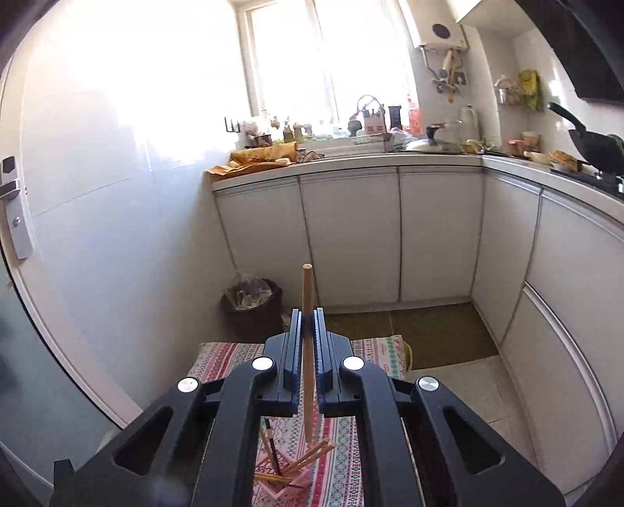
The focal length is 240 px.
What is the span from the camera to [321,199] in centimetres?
94.8

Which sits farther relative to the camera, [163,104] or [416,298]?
[416,298]

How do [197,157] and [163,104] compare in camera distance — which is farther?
[197,157]

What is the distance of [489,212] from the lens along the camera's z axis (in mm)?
781

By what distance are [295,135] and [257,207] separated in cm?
67.0

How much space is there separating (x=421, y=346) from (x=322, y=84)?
160.9 cm

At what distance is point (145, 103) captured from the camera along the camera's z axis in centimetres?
53.4

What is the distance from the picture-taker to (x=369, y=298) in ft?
3.686

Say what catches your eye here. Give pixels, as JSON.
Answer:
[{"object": "window", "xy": [312, 58]}]

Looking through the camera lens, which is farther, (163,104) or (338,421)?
(163,104)

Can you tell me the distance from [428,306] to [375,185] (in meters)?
0.673

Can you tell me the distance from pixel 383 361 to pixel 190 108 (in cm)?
115.9

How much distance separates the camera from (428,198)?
86.8cm

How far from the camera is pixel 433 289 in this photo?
1.050 metres

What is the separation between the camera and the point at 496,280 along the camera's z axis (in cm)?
76.4

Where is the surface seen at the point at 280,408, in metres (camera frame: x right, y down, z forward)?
(-0.009, 0.046, 0.063)

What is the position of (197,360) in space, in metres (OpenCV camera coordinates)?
(-0.338, 0.315, 0.633)

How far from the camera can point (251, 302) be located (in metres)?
1.049
